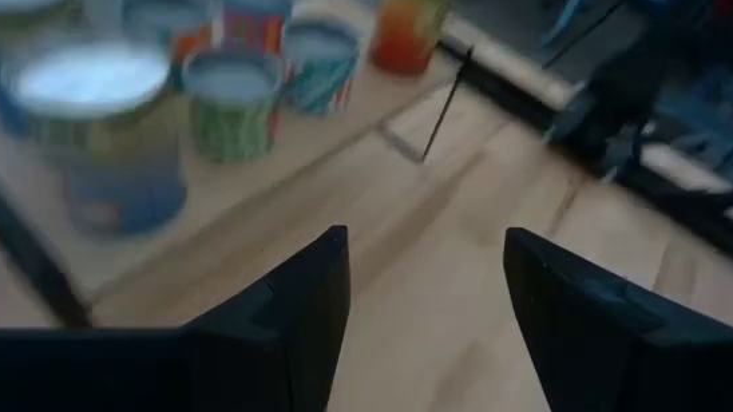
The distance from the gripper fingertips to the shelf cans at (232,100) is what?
My estimate: 8.2 inches.
